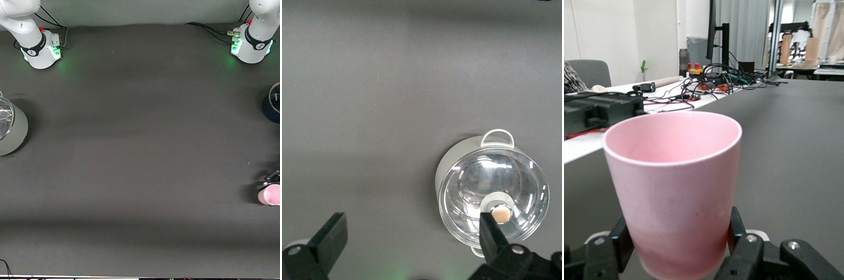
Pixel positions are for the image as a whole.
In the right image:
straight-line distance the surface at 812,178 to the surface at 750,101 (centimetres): 54.1
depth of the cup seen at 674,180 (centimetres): 8.8
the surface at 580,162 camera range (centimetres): 36.6
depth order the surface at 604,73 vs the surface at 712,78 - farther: surface at 604,73
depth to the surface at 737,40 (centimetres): 269.2
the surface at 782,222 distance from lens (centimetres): 23.4
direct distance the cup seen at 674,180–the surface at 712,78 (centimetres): 119.8
